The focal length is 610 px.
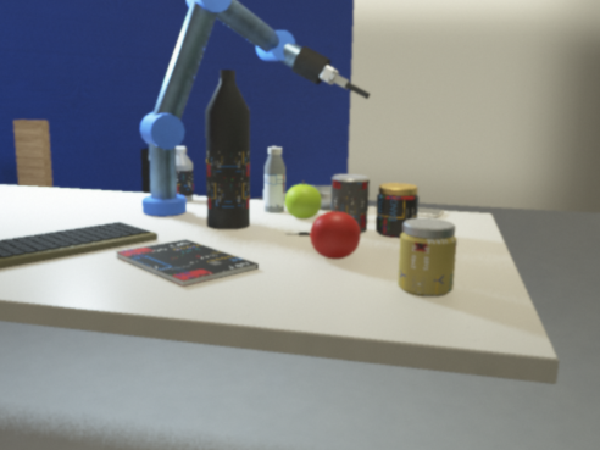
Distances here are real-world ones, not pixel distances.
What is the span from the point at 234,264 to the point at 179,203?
438 millimetres

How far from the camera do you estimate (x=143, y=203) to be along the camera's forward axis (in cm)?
133.3

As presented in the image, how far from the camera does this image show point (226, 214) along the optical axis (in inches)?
47.40

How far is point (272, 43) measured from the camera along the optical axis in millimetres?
1539

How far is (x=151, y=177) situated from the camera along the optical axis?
1332 mm

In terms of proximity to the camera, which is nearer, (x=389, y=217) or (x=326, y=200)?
(x=389, y=217)

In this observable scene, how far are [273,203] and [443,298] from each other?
24.39 inches

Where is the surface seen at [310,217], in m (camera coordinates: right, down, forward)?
(0.022, -0.016, 1.325)

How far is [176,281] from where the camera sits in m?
0.873

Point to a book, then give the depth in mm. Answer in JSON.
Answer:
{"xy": [185, 261], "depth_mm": 950}

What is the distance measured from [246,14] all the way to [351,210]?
1.851 ft

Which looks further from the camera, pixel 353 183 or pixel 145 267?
pixel 353 183

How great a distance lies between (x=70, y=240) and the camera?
1.033 m

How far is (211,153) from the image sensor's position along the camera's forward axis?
118.8 centimetres

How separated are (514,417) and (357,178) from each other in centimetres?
121.2

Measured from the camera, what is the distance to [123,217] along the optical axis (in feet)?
4.289

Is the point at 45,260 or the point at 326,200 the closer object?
the point at 45,260

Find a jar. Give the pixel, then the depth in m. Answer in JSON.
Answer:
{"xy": [427, 257], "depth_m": 0.820}

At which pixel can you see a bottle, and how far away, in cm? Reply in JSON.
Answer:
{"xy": [227, 156], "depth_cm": 117.9}

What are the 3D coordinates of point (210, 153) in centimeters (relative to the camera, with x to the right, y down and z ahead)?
(-17.6, -14.1, 119.0)
